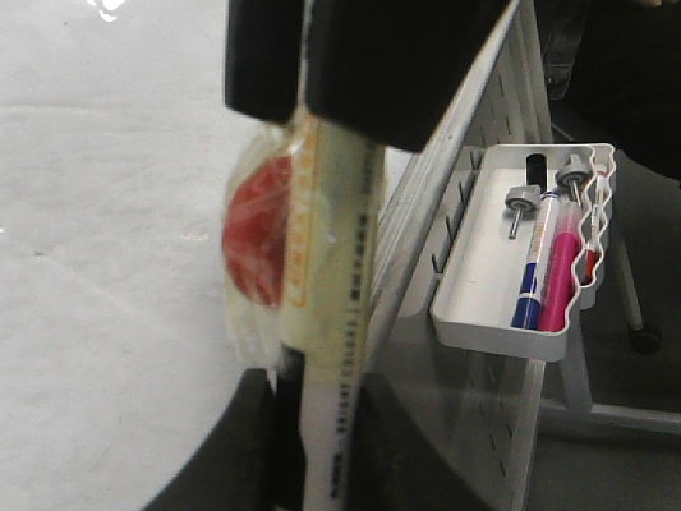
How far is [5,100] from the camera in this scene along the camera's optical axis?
8.46 inches

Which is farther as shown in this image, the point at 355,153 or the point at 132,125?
the point at 132,125

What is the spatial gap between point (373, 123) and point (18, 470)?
13.8 cm

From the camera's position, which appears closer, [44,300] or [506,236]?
[44,300]

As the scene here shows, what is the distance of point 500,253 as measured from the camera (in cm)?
48.2

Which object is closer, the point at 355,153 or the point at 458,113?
the point at 355,153

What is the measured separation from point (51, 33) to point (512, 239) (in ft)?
1.174

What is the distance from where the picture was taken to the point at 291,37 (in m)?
0.099

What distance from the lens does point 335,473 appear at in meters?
0.106

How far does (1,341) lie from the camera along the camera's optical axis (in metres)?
0.177

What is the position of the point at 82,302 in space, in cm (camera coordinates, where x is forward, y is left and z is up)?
(19.4, 8.0, -1.4)

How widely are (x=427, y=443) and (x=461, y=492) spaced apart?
0.012 meters

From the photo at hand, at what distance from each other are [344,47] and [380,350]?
16.3 cm

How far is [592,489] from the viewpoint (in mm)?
1076

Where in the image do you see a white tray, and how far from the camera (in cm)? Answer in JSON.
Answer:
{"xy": [482, 305], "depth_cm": 44.6}

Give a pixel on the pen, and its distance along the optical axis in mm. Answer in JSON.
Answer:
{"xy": [335, 344], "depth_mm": 102}

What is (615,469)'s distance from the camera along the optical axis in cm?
109.0

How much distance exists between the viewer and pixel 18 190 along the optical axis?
201 mm

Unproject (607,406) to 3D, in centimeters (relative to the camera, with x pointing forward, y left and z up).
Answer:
(110.4, -45.2, -25.6)
